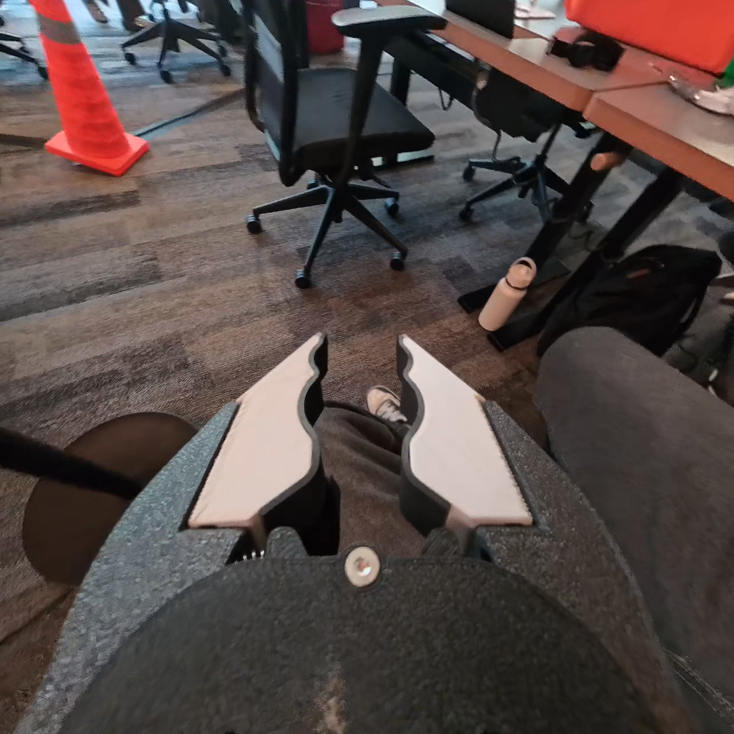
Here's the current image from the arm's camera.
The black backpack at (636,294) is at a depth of 78.7 centimetres.
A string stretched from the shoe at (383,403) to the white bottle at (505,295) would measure 53.1 centimetres.
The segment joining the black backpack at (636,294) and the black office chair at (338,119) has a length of 95.5 centimetres.
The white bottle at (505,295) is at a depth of 99.0 centimetres.
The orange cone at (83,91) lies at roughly 122.2 centimetres from the camera.
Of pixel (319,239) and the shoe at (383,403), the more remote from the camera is pixel (319,239).
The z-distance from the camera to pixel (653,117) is 49.6 centimetres.
